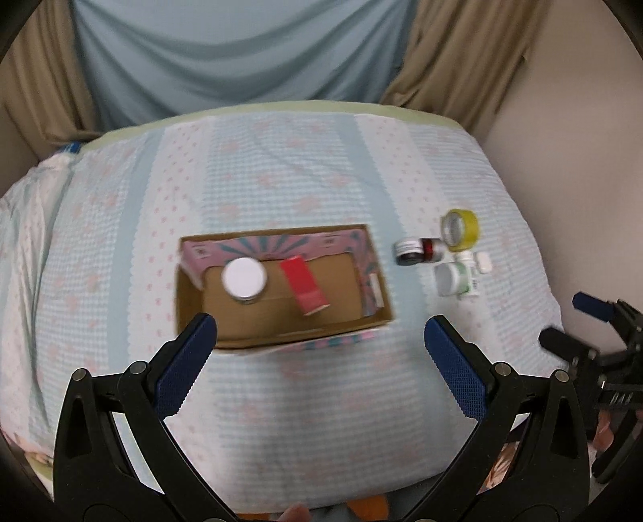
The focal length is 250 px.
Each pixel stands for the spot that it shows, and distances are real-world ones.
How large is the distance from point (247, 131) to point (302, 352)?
1.923 feet

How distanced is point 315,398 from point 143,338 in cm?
34.0

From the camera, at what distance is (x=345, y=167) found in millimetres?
607

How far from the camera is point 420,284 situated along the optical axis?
49.5 cm

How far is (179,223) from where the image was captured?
478 mm

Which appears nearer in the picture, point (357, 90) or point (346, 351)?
point (346, 351)

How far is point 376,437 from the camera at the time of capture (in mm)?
340

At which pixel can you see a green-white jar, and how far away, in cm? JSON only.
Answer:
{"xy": [452, 278], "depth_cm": 45.6}

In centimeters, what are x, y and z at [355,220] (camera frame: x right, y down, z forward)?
(7.6, -6.5, 54.1)

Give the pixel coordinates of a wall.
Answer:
[571,161]

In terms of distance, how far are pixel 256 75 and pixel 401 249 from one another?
822mm

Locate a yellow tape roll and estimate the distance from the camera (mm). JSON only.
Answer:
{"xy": [460, 230], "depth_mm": 499}

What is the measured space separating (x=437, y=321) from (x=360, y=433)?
379mm

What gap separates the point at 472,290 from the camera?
0.468 m

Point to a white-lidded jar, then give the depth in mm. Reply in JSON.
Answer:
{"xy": [244, 278], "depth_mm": 396}

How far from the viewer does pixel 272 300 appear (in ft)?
1.430

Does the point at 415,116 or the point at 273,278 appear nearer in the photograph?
the point at 273,278

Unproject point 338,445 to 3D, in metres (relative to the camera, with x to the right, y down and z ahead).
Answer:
(0.031, 0.338, 0.329)

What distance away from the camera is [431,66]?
648 mm

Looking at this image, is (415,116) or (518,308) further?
(415,116)

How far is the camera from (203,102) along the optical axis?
787mm

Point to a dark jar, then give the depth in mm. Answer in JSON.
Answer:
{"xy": [409, 252], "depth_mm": 480}

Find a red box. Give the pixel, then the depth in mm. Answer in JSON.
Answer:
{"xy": [304, 288], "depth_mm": 418}
